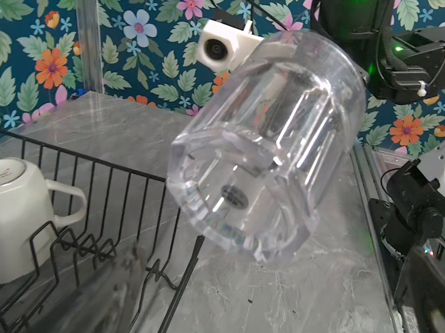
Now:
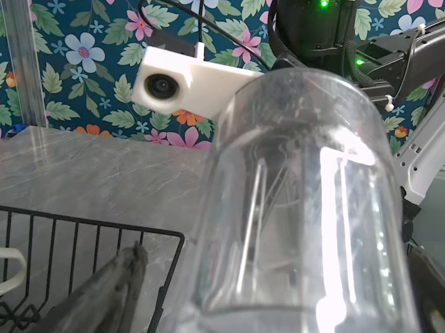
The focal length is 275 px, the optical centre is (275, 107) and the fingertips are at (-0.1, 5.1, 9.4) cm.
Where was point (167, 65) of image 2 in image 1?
[220, 33]
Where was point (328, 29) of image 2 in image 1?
[365, 14]
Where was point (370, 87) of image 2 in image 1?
[404, 71]
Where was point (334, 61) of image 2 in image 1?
[371, 45]
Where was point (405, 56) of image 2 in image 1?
out of view
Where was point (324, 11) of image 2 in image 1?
out of view
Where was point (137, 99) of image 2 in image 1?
[197, 58]
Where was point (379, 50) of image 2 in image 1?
[421, 40]
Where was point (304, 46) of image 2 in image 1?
[341, 29]
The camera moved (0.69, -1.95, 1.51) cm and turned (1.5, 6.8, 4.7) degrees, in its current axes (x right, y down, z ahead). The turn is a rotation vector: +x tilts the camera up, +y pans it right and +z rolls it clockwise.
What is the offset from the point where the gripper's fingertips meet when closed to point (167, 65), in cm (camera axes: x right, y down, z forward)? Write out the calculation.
Match in image 1: (220, 33)
Lens distortion: small, but non-square pixels can throw off triangulation
Estimated depth: about 17.2 cm
Right of the camera = (x - centre x) * depth / focal length = (167 - 275) * 17.2 / 275 = -6.8 cm
Down from the camera = (y - centre y) * depth / focal length = (65 - 107) * 17.2 / 275 = -2.6 cm
From the fingertips = (right, down, depth) - fingertips = (-6.8, -2.6, 17.2) - (-0.1, 5.1, 9.4) = (-6.7, -7.7, 7.8) cm
Between the fingers? no
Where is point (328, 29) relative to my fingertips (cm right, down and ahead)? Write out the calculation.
Match in image 1: (365, 14)
Lens distortion: small, but non-square pixels can throw off triangulation
Estimated depth: about 23.8 cm
Right of the camera: about 4.6 cm
Down from the camera: about -6.4 cm
From the fingertips = (right, down, depth) - fingertips = (4.6, -6.4, 23.8) - (-0.1, 5.1, 9.4) = (4.7, -11.5, 14.4) cm
Between the fingers? no
